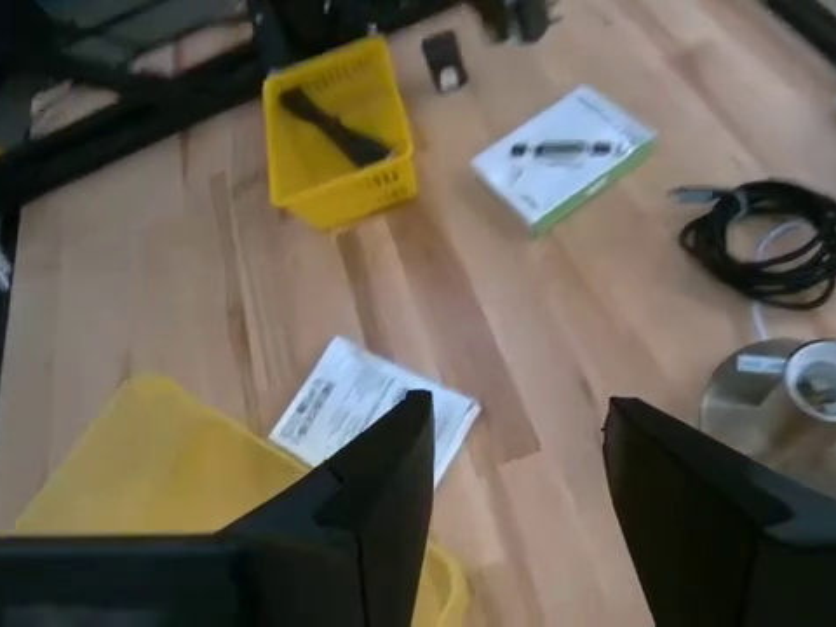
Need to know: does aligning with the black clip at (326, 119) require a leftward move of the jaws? yes
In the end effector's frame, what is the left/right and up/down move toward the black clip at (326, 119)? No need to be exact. left: 14 centimeters, then up: 4 centimeters
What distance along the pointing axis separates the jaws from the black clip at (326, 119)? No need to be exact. 41 centimeters
